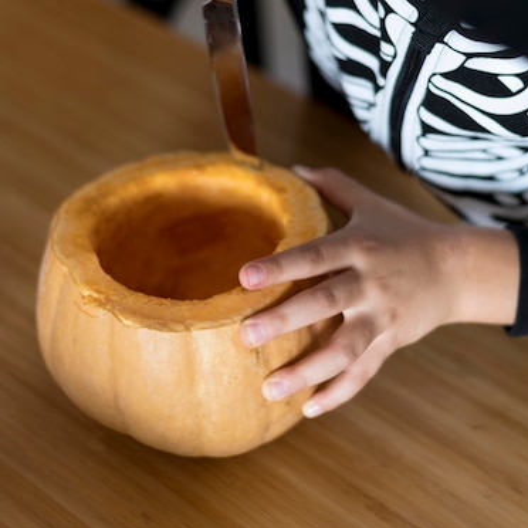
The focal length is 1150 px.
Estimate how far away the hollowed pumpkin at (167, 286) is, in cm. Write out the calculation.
Edges: (186, 152), (186, 457)
Actual size ≈ 16.3 cm
Apparent size = 457 - 152 = 305 px
Distance = focal length * actual size / apparent size = 1150 * 16.3 / 305 = 61.5 cm
